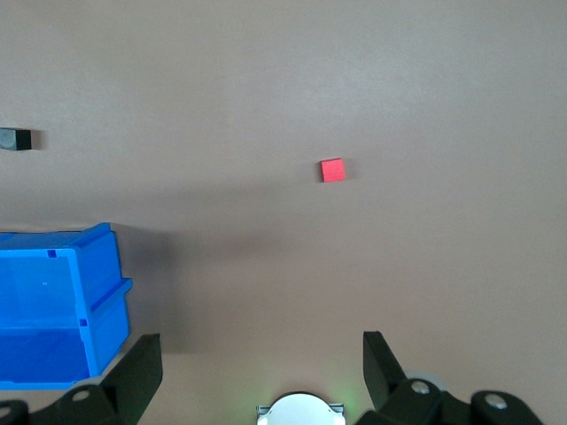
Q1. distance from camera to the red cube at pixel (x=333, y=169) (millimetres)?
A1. approximately 578 millimetres

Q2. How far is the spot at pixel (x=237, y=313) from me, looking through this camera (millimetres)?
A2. approximately 685 millimetres

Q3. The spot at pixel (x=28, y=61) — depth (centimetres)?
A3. approximately 58.5 centimetres

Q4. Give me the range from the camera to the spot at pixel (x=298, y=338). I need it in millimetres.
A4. approximately 692 millimetres

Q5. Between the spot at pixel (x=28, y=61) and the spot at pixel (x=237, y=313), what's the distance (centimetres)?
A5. approximately 58.7 centimetres

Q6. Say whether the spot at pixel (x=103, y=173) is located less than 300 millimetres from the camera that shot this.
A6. no

